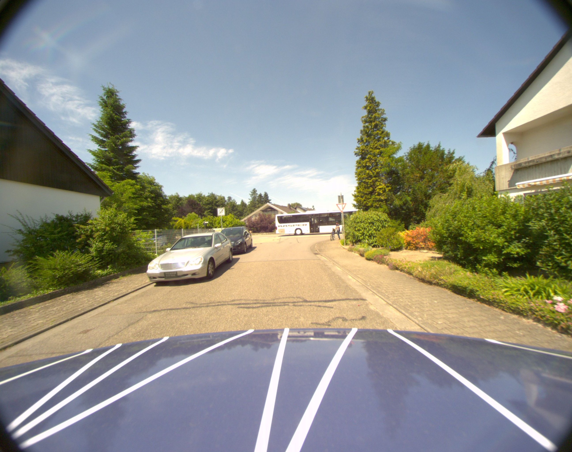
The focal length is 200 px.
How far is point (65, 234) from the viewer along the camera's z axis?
252 inches

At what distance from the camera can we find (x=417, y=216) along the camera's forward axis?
51.0ft

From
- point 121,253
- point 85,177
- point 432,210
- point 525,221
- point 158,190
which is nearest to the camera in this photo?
point 525,221

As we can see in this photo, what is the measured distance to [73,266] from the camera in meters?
5.51

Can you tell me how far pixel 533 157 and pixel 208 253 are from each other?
15.1 metres

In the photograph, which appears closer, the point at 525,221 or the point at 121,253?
the point at 525,221

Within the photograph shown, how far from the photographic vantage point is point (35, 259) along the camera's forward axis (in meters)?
5.78

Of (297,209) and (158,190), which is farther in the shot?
(297,209)

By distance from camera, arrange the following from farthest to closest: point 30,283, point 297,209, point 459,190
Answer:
point 297,209
point 459,190
point 30,283

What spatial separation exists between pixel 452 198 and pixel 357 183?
7493 millimetres

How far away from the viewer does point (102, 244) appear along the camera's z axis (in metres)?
6.74

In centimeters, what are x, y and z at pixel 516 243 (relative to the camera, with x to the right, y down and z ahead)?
(473, 32, 415)

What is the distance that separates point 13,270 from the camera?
219 inches

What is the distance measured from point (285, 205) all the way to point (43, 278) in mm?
55360

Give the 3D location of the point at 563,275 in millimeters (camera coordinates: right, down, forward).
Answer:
(4599, 794, 3343)

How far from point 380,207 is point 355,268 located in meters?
10.8

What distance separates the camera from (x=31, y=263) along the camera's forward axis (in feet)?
18.4

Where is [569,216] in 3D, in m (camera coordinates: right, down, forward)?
(4.74, -0.19, 3.37)

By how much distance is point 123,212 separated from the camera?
13536mm

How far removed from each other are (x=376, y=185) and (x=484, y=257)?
12735 mm

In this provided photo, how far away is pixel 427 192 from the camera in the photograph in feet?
54.4

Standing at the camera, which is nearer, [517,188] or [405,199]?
[517,188]

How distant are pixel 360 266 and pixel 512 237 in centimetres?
407
